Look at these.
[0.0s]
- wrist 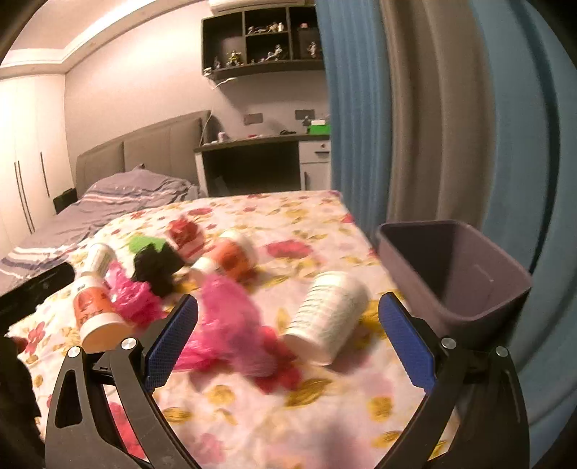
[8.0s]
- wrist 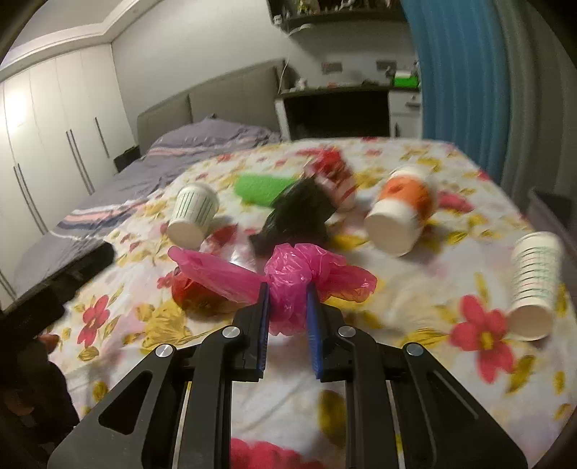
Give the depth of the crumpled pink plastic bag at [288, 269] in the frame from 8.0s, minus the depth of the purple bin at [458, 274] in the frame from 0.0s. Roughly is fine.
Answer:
-25 cm
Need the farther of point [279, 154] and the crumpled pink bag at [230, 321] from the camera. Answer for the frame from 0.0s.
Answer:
Point [279, 154]
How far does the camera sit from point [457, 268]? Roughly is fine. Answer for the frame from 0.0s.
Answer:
About 37 cm
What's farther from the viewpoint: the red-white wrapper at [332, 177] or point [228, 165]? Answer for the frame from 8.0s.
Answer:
Point [228, 165]
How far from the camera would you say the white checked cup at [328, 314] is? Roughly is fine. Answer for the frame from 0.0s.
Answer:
About 19 cm
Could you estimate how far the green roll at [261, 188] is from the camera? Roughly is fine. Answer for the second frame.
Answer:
About 34 cm
